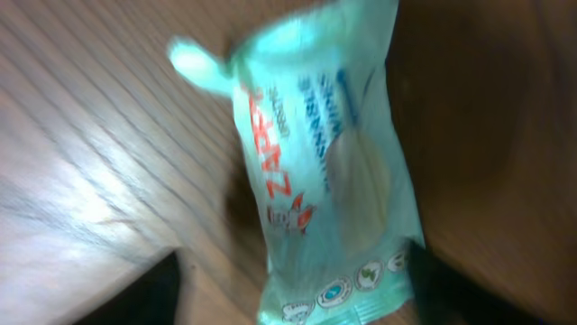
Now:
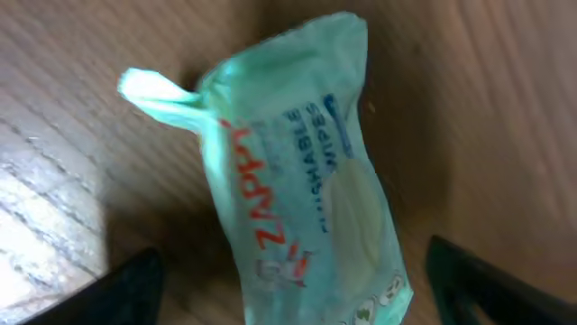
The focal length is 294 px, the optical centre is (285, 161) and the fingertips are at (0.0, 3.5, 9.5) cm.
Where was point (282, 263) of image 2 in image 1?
[288, 212]
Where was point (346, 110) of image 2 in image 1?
[365, 84]
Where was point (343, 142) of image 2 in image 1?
[351, 111]
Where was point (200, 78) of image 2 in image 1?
[233, 51]
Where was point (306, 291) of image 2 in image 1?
[309, 240]
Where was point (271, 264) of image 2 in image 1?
[278, 211]
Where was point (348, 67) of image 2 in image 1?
[370, 43]
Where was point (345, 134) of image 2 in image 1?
[356, 105]
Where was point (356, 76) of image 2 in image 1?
[378, 52]
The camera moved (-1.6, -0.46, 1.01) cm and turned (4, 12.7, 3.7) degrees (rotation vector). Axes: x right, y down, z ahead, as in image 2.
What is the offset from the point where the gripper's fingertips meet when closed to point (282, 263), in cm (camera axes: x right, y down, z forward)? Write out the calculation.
Match in image 1: (288, 212)
Lens distortion: small
Without the rotation = (288, 212) rotated by (-4, -12.7, -3.7) degrees = (226, 237)
Shift in x = 226 − 282 = -56 px
Pixels from centre = 226 − 285 = -59 px
Depth = (focal length × move right − pixels from centre × move ahead) ÷ shift = (294 × (-1.6) − (-59) × 1.01) ÷ (-56) = (-470.4 − (-59.59)) ÷ (-56) = -410.81 ÷ (-56) = 7.3 cm
Right of the camera = (x − centre x) × depth ÷ focal length = (282 − 285) × 7.3 ÷ 294 = -0.1 cm
Down from the camera = (y − centre y) × depth ÷ focal length = (263 − 161) × 7.3 ÷ 294 = 2.5 cm
Offset = (right, down, depth) − fingertips = (-0.1, 2.5, 7.3) − (0.0, 3.5, 9.5) = (-0.1, -1.0, -2.2) cm
Between the fingers? maybe
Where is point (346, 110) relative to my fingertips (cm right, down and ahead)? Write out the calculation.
Match in image 1: (365, 84)
Lens distortion: small
Without the rotation = (365, 84) rotated by (-4, -12.7, -3.7) degrees = (293, 105)
Shift in x = 293 − 346 = -53 px
Pixels from centre = 293 − 285 = 8 px
Depth = (focal length × move right − pixels from centre × move ahead) ÷ shift = (294 × (-1.6) − 8 × 1.01) ÷ (-53) = (-470.4 − 8.08) ÷ (-53) = -478.48 ÷ (-53) = 9.0 cm
Right of the camera = (x − centre x) × depth ÷ focal length = (346 − 285) × 9.0 ÷ 294 = 1.9 cm
Down from the camera = (y − centre y) × depth ÷ focal length = (110 − 161) × 9.0 ÷ 294 = -1.6 cm
Offset = (right, down, depth) − fingertips = (1.9, -1.6, 9.0) − (0.0, 3.5, 9.5) = (1.9, -5.1, -0.5) cm
Between the fingers? no
